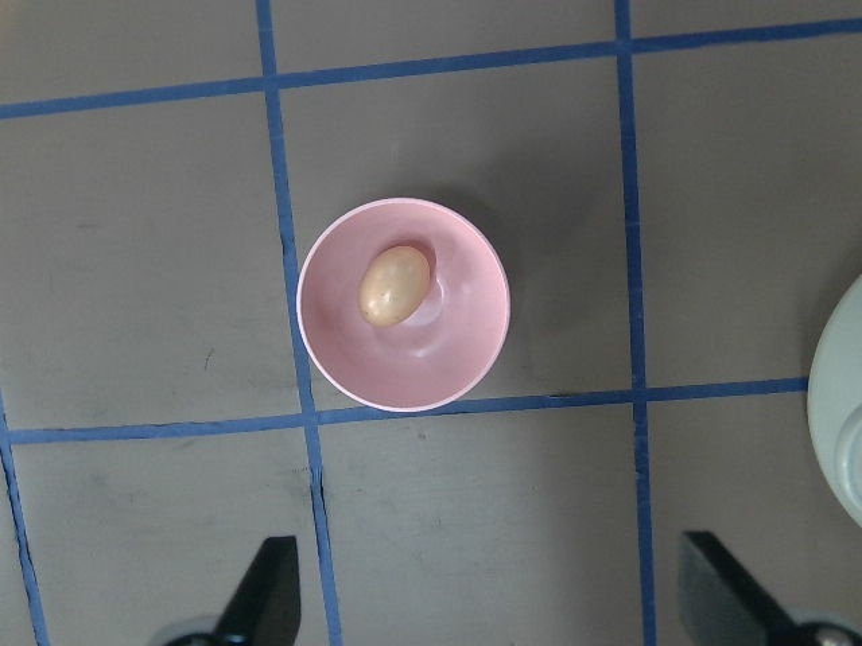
Tell me the distance from the viewpoint to the pink bowl at pixel x=418, y=364. (in centimetres) Round it.
=> 43
left shift needed to align gripper with the pink bowl at pixel x=418, y=364? Yes or no?
=> Yes.
gripper pushed 20 centimetres where it points... still short of the egg at pixel x=393, y=288? Yes or no?
=> Yes.
Sideways move to line up with the egg at pixel x=393, y=288, please. (in centimetres) Round it. Use signs: + is right.
=> -4
by how far is the egg at pixel x=393, y=288 above or below the gripper axis in the wrist cam image
(in centimetres) Round it. Use signs: + is down.
=> -5
